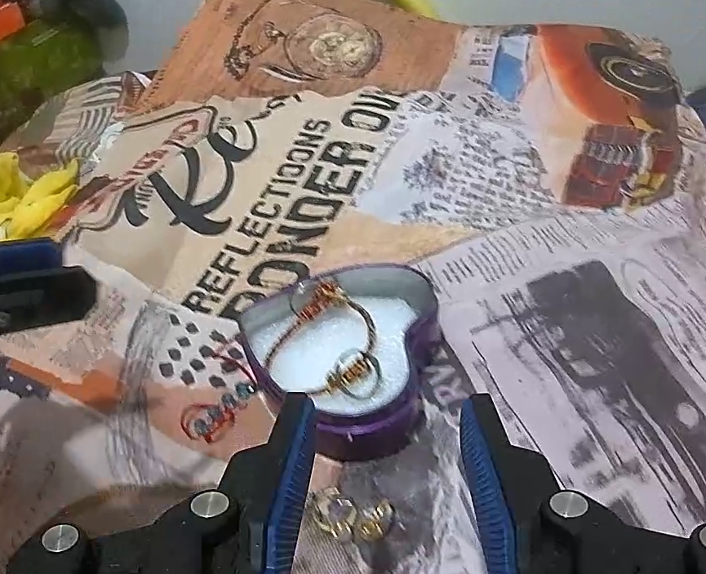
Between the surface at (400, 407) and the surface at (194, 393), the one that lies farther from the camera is the surface at (194, 393).
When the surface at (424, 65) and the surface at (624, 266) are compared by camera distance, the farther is the surface at (424, 65).
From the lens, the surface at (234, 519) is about 0.075 m away.
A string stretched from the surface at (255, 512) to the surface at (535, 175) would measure 0.369 m.
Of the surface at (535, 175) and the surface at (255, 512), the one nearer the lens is the surface at (255, 512).
